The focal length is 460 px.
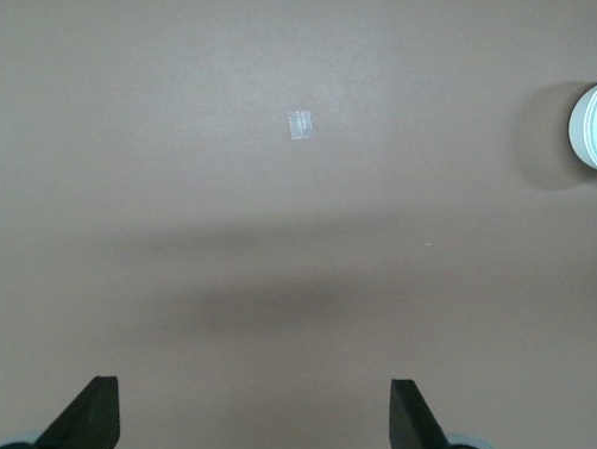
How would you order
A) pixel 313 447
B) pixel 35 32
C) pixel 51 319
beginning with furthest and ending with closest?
pixel 313 447 → pixel 51 319 → pixel 35 32

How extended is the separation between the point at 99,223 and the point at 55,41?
203mm

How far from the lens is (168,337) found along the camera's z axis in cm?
53.9

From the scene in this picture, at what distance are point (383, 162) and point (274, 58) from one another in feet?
0.546

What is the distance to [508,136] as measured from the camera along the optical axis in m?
0.523

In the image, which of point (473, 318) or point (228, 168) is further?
point (473, 318)

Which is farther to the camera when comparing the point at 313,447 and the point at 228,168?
the point at 313,447

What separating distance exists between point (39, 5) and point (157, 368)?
0.425 m

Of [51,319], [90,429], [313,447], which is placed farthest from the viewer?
[313,447]

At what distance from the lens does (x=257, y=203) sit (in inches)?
20.49

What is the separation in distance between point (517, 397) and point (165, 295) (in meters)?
0.443

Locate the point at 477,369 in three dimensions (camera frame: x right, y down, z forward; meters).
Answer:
(0.216, 0.175, 0.564)

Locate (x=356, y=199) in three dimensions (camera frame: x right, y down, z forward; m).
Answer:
(0.065, -0.029, 0.525)

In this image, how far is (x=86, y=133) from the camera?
0.499m

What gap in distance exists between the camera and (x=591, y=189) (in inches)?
21.16

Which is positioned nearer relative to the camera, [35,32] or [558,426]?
[35,32]

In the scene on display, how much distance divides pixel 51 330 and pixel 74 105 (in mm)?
261

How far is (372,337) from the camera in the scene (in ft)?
1.809

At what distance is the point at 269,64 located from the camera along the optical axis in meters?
0.498

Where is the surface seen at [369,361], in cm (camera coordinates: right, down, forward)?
(8.4, 16.3, 55.6)

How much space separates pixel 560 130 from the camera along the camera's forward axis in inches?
20.68

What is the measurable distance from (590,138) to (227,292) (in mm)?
427

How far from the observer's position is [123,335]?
0.536 metres
